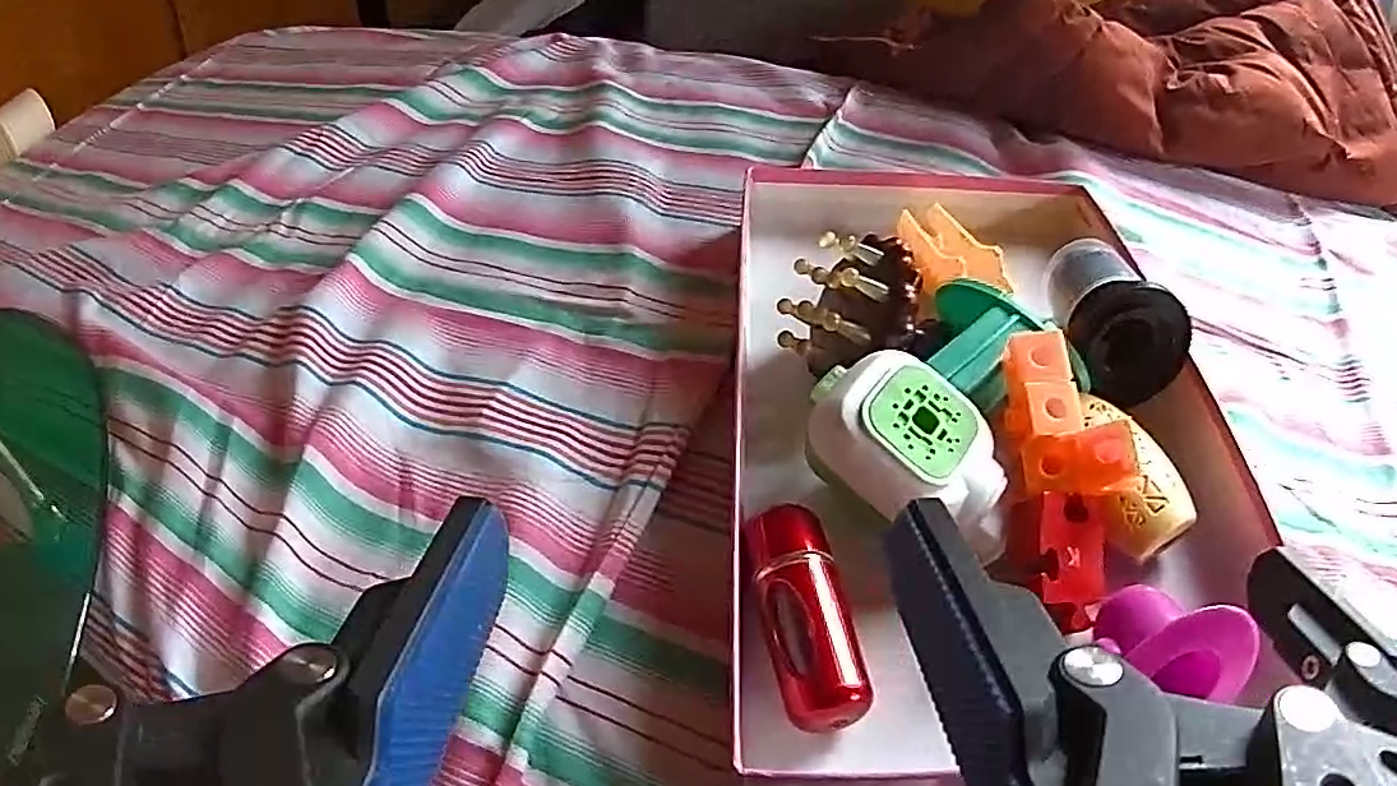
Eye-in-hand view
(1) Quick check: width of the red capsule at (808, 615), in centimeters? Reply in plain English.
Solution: 2.4 centimeters
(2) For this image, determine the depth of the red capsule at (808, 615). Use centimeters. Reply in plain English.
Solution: It's 20.6 centimeters away.
